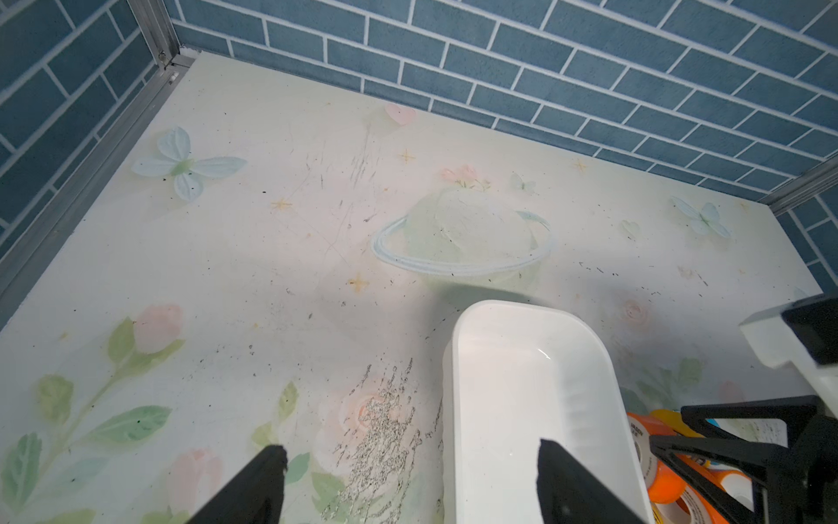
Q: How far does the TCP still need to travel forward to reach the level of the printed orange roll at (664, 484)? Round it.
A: About 3 inches along the axis.
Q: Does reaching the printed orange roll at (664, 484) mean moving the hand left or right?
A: It's right for the printed orange roll at (664, 484).
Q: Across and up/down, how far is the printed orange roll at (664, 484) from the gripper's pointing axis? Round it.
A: It's 9 inches to the right and 7 inches down in the gripper's frame.
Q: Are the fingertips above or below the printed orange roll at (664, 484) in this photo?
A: In the photo, the fingertips are above the printed orange roll at (664, 484).
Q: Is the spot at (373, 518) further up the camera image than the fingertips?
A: No.
